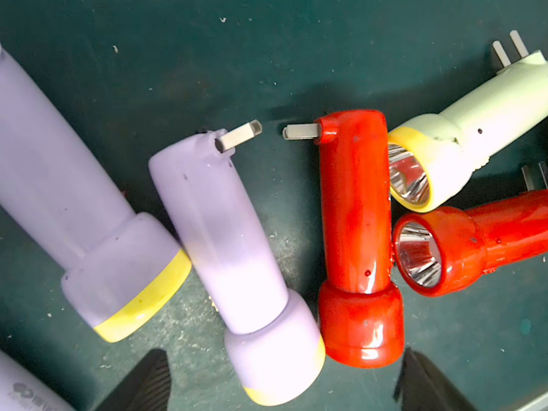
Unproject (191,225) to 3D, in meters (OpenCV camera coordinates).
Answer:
(-0.035, 0.008, 0.148)

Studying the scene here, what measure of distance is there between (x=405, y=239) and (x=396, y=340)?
55 millimetres

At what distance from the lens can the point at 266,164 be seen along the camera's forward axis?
0.186 meters

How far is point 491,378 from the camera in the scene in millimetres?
254

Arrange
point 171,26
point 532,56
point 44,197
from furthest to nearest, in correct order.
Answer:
point 532,56 > point 171,26 > point 44,197

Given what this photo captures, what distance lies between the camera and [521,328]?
0.254m

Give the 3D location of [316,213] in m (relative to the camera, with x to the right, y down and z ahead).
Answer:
(0.025, 0.003, 0.198)

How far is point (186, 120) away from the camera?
0.172 m

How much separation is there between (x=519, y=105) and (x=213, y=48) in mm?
172

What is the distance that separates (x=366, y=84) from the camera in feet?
0.637

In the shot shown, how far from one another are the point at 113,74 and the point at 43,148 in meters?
0.050

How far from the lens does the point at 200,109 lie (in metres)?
0.172

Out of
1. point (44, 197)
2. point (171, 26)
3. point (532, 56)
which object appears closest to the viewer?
point (44, 197)

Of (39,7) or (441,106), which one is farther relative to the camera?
(441,106)

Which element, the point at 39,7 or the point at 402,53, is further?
the point at 402,53

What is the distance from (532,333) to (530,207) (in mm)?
113

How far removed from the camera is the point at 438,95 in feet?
0.683

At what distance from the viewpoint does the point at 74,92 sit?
0.157m

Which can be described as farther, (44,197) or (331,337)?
(331,337)

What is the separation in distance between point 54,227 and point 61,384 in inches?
3.43

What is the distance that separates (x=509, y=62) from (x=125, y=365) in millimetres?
286

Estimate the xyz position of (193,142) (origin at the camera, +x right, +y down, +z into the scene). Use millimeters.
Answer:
(-34, -25, 142)

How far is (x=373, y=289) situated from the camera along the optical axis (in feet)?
0.570
